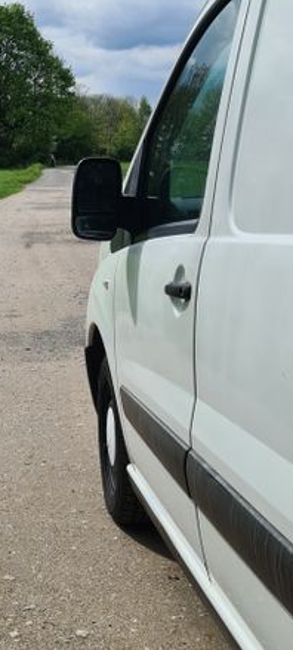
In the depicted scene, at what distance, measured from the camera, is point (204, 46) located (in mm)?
2768

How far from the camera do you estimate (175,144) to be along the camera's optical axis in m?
3.04

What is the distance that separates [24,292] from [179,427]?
823cm

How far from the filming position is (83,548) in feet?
12.3

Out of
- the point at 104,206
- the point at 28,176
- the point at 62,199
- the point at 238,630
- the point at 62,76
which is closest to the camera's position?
the point at 238,630

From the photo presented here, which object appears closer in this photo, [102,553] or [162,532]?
[162,532]

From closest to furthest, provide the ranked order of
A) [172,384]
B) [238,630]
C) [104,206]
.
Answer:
[238,630] → [172,384] → [104,206]

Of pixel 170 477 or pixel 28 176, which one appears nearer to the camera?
pixel 170 477

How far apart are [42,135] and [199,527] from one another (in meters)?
70.8

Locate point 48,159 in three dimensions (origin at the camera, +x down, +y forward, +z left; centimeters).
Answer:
(-1370, 7186, 812)

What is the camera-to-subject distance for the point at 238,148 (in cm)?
214

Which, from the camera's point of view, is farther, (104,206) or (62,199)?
(62,199)

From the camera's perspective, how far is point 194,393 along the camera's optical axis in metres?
2.34

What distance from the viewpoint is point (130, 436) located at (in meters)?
3.33

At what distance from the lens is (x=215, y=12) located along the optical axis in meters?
2.65

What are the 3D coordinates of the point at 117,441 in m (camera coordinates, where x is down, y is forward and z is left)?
(0.50, 3.77, 0.13)

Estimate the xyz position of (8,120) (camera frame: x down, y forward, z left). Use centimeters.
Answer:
(-1643, 6965, 1110)

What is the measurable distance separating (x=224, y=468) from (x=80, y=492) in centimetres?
238

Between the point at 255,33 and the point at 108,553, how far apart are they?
91.0 inches

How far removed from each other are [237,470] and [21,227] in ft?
57.3

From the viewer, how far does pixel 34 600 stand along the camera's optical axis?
327cm

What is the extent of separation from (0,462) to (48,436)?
0.54 meters

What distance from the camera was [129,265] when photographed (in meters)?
3.25
